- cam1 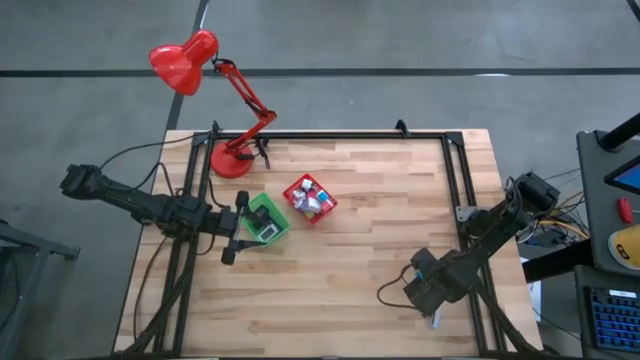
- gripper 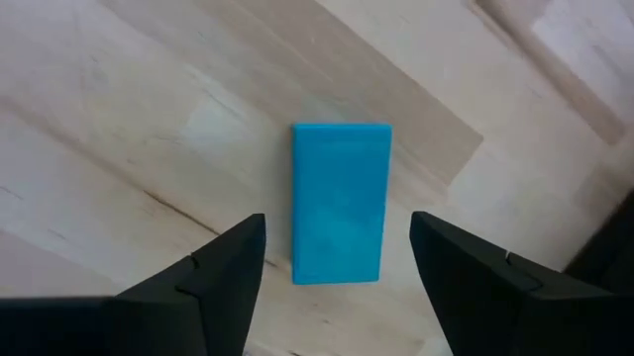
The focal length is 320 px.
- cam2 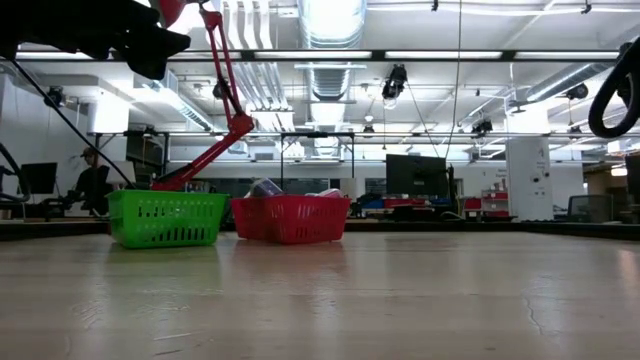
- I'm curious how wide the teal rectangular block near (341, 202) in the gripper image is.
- roughly 3.6 cm
